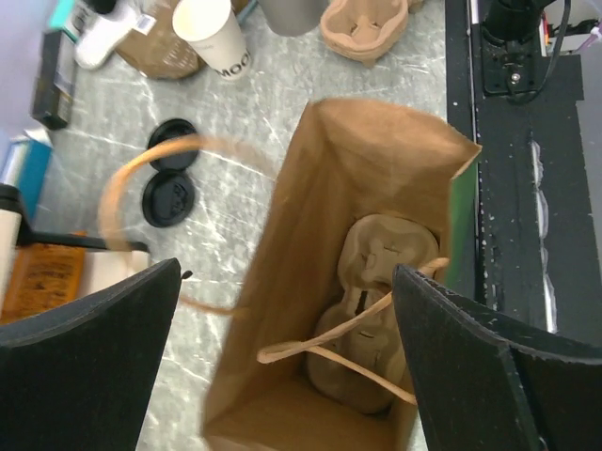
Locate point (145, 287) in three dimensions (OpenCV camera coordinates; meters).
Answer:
(-0.049, 0.019, 0.117)

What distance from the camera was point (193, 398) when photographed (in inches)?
19.03

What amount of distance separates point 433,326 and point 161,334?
0.302 ft

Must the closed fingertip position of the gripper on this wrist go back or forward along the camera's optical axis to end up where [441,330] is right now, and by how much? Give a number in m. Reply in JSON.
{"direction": "back", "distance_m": 0.051}

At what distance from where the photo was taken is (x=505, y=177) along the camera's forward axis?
0.45 meters

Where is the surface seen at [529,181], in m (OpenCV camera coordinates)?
(0.278, -0.056, 0.442)

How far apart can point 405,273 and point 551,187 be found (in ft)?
1.33

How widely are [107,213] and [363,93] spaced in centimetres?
44.7

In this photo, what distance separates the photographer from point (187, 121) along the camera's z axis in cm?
57.8

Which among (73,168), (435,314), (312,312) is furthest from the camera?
(73,168)

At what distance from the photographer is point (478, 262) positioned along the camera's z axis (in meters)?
0.44

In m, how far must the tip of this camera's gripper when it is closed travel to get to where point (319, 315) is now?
0.29

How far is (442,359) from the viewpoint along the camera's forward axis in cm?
9.7

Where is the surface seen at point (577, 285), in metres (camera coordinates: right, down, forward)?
(0.305, 0.063, 0.401)

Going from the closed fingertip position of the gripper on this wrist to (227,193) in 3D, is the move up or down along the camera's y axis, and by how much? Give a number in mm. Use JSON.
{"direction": "up", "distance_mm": 70}

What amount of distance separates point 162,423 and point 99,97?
22.31 inches

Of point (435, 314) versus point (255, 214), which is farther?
point (255, 214)

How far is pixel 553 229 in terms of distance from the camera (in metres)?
0.42

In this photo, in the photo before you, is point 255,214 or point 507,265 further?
point 255,214

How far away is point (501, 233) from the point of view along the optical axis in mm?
436

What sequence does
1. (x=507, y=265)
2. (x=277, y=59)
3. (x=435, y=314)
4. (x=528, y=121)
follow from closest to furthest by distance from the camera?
(x=435, y=314), (x=507, y=265), (x=528, y=121), (x=277, y=59)

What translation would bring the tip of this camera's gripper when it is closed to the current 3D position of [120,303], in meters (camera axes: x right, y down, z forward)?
(-0.044, 0.003, -0.048)

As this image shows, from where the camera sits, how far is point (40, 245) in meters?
0.53

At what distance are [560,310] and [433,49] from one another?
0.38 metres

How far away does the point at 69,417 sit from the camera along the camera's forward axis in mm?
80

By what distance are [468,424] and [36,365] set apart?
91mm
